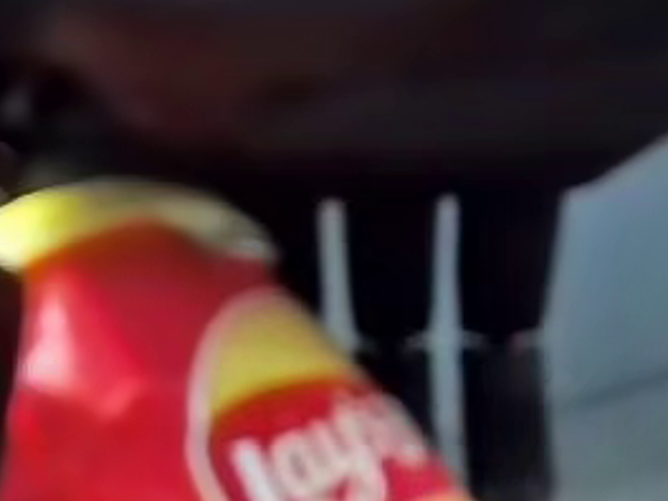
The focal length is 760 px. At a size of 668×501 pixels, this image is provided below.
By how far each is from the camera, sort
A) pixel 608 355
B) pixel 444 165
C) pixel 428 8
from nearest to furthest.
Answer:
pixel 428 8 < pixel 444 165 < pixel 608 355

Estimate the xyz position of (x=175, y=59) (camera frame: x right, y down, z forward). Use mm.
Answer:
(-12, -15, 63)

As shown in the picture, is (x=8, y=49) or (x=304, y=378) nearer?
(x=8, y=49)

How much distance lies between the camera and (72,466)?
0.080m

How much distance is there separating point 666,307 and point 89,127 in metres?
0.295

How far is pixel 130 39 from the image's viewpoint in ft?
0.201

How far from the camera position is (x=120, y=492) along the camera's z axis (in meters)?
0.078

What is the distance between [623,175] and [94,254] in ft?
0.965

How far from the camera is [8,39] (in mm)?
62

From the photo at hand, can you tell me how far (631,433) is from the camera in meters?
0.312

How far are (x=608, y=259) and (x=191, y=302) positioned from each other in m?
0.280

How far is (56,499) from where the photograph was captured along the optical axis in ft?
0.259

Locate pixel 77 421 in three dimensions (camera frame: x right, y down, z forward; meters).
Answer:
(-0.027, 0.018, 0.081)

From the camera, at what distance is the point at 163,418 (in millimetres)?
82

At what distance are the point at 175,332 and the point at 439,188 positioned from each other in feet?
0.117

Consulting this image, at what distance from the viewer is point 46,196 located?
0.084 m

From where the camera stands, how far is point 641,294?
12.65 inches

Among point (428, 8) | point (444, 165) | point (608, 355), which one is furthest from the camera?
point (608, 355)

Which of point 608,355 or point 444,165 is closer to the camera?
point 444,165

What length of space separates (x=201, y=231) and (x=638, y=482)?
278 mm

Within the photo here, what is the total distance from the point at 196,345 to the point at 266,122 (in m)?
0.028

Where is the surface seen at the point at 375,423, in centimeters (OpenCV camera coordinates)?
(0.5, 2.1, 8.8)

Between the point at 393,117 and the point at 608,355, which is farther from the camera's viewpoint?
the point at 608,355
